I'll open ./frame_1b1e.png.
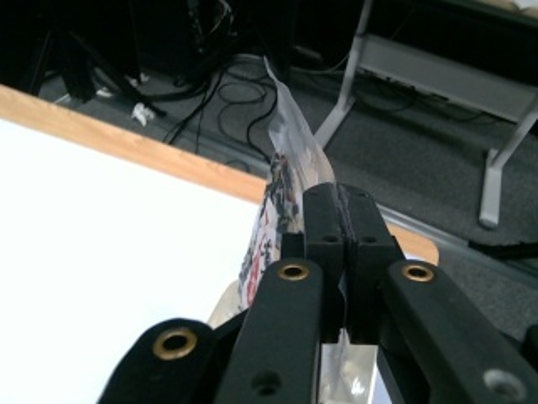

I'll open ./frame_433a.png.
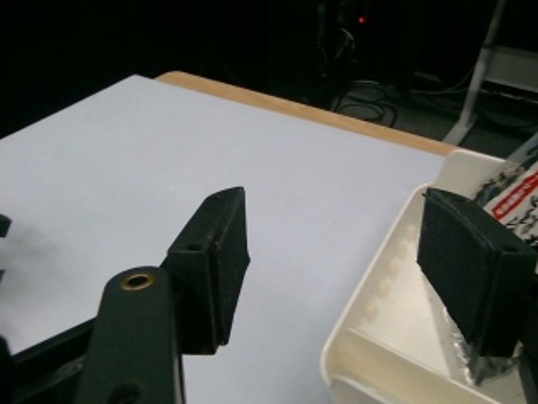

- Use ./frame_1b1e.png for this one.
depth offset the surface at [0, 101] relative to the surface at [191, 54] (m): -1.01
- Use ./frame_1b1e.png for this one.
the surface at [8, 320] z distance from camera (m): 0.37
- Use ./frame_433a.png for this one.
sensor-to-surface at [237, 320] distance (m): 0.32
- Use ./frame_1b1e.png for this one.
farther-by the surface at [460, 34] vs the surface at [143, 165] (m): 0.81
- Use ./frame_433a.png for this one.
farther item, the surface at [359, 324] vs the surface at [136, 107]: surface at [136, 107]
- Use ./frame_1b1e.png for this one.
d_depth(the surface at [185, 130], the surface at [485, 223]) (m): 0.24
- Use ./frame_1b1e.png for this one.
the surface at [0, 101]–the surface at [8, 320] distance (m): 0.40
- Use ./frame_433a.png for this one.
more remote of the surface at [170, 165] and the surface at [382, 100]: surface at [382, 100]
